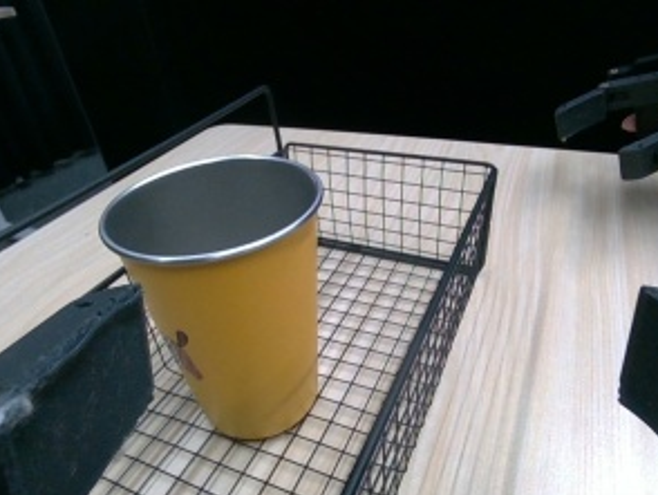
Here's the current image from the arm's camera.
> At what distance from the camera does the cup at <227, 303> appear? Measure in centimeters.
17.0
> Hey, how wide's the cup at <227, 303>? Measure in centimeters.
6.8
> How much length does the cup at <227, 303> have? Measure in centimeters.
12.0
